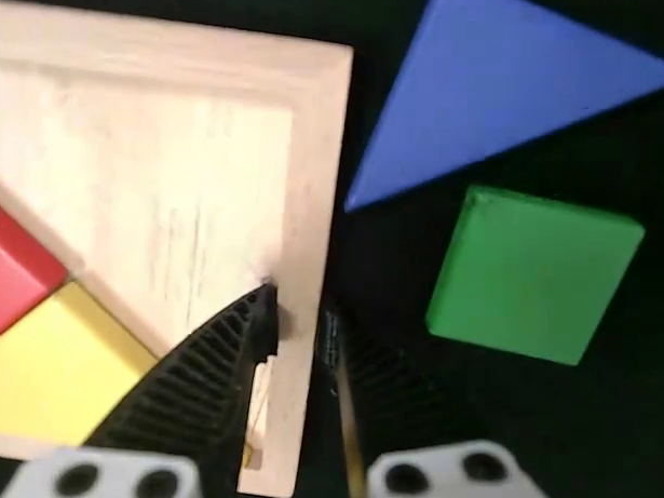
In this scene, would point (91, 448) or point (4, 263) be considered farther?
point (4, 263)

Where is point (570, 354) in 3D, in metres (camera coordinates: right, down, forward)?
(0.054, 0.024, 0.114)

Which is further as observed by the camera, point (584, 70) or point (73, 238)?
point (73, 238)

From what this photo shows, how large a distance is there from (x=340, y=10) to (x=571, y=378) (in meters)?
0.109

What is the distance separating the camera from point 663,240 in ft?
0.381

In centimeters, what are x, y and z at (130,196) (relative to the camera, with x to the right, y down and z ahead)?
(-4.9, -1.3, 11.9)

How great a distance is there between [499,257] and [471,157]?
22 millimetres

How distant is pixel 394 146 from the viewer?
3.97 inches

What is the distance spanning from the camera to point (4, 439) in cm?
14.5

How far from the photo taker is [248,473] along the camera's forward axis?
0.475ft

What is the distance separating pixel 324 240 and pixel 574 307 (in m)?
0.058

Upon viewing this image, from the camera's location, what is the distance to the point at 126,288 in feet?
0.430

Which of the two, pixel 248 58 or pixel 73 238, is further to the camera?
pixel 73 238

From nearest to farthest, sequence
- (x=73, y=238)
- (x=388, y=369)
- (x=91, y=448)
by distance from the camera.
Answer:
(x=91, y=448) → (x=388, y=369) → (x=73, y=238)

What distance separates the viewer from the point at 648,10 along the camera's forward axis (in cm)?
9.6

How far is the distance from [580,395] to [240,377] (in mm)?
94

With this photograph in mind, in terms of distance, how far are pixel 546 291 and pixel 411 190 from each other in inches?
1.44

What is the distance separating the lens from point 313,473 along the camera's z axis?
15.2 centimetres

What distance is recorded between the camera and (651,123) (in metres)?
0.105

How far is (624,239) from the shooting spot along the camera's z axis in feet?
0.337

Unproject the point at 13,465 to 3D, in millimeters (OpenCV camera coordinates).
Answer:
(-100, 68, 152)

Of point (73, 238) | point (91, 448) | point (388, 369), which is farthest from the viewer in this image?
point (73, 238)

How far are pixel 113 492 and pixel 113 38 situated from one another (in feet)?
0.286
